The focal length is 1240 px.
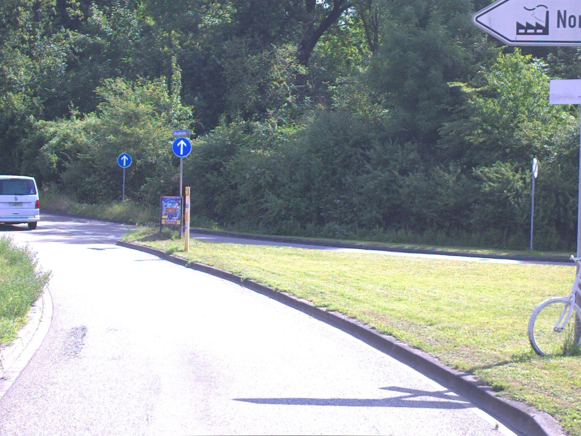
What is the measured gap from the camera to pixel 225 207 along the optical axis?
50.2 metres

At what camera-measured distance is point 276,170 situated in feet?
156

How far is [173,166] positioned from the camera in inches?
2158

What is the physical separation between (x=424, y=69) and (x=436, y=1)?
9.29ft

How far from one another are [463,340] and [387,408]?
4.21 meters

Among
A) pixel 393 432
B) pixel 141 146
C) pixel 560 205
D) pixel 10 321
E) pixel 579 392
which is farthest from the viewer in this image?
pixel 141 146

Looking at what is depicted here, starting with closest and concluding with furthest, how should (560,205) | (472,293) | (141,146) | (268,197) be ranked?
1. (472,293)
2. (560,205)
3. (268,197)
4. (141,146)

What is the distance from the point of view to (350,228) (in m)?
44.4

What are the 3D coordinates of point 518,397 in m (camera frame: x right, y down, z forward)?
(1.85, 1.45, 10.12)

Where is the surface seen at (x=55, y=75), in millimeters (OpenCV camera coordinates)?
(-12670, -7637, 66994)

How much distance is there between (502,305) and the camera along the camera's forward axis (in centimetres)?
2030

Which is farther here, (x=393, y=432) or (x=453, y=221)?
(x=453, y=221)

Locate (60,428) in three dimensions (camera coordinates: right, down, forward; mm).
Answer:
(-1662, 1514, 9001)

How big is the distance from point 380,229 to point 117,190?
16345mm

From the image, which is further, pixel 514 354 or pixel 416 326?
pixel 416 326

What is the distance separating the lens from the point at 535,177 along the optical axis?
1617 inches

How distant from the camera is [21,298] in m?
17.0

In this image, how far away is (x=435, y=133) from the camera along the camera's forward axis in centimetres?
4741

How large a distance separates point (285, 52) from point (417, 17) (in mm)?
20350

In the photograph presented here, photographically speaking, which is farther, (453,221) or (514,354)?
(453,221)

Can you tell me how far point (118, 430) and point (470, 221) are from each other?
3532 centimetres

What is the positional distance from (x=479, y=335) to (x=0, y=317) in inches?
221

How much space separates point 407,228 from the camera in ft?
148
